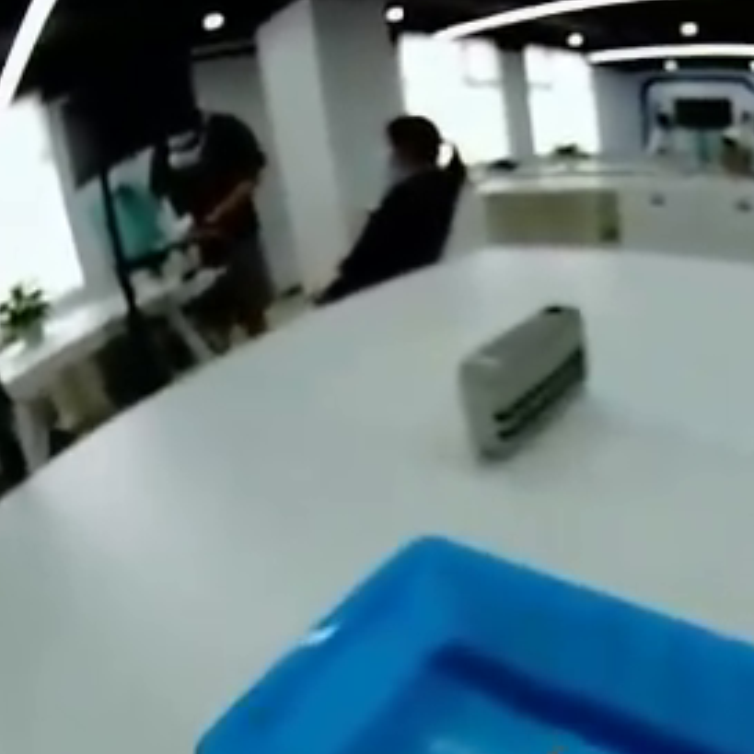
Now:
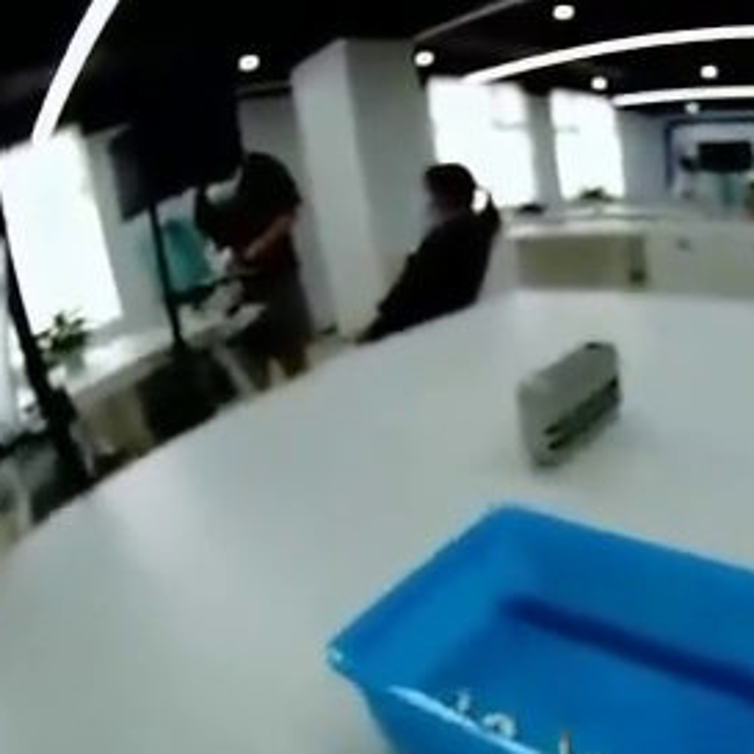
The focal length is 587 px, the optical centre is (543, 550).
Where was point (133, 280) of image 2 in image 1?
[90, 247]
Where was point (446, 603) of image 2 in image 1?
[355, 667]
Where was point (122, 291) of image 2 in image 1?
[82, 258]
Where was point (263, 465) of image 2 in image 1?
[187, 457]
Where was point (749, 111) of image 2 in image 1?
[729, 70]
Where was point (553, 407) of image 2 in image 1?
[504, 389]
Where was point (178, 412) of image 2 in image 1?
[137, 380]
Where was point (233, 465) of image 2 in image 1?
[157, 456]
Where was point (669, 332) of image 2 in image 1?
[640, 295]
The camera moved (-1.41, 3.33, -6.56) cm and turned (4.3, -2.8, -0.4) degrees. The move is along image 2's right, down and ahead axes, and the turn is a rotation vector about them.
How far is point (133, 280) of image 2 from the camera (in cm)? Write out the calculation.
Same point in image 1: (90, 247)
Lens distortion: too large to triangulate
Depth by eye ≈ 300.6 cm
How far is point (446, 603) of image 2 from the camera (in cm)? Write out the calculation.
Same point in image 1: (355, 667)
Lens distortion: too large to triangulate
Depth by eye ≈ 27.1 cm
